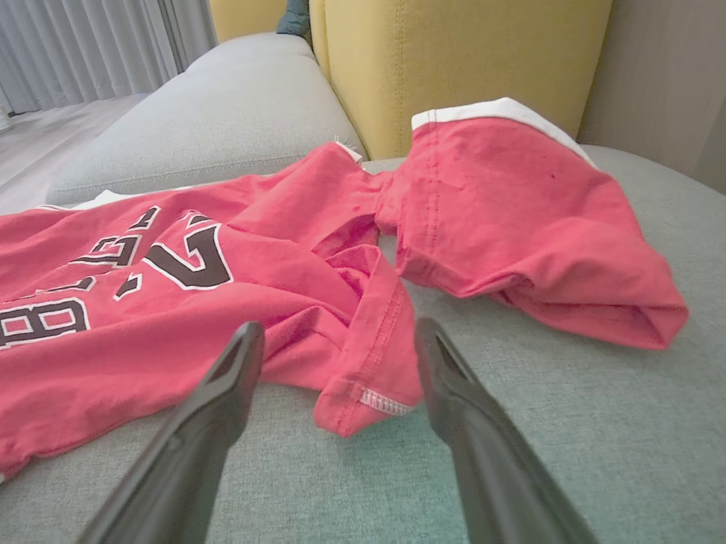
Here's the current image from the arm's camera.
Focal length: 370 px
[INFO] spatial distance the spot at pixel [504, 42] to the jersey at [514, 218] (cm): 39
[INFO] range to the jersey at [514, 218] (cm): 23
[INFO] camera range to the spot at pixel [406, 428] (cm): 17
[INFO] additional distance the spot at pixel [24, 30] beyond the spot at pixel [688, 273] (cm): 262
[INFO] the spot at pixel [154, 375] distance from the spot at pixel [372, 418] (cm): 11
